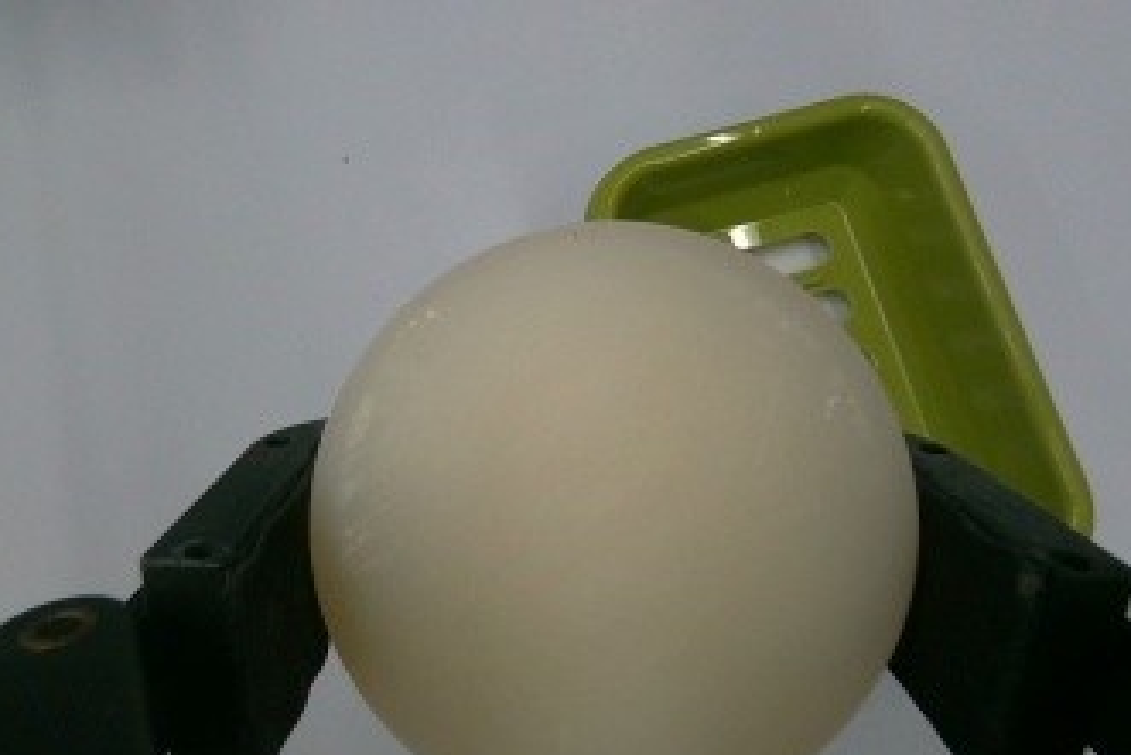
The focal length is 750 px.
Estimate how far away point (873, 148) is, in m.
0.194
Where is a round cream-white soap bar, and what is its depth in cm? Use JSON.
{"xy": [616, 503], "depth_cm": 7.3}
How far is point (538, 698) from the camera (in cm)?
7.4
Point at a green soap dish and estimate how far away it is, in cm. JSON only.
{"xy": [825, 182], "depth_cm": 20.5}
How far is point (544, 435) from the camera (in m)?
0.073
